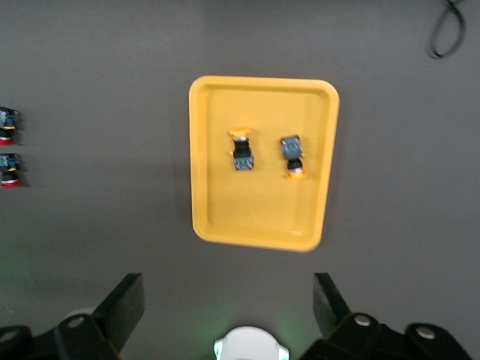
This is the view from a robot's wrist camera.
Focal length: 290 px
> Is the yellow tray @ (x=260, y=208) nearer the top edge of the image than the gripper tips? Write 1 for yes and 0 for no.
1
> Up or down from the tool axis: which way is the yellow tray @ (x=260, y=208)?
down
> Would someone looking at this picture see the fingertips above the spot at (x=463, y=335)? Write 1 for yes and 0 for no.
1
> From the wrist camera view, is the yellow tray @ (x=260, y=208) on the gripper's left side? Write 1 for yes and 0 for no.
0
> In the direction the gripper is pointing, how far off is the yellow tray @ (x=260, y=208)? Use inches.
17.5 inches
